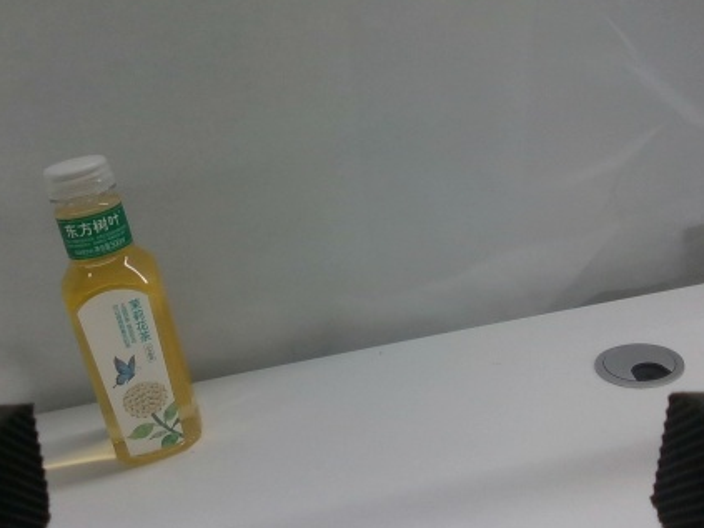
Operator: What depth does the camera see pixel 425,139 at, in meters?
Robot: 0.59 m
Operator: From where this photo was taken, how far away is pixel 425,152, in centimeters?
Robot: 60 cm
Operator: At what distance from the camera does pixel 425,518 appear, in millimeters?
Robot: 430 mm
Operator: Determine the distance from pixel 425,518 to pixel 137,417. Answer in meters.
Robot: 0.21 m
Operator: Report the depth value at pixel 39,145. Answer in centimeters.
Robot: 56 cm
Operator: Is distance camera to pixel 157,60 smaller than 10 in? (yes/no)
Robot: no
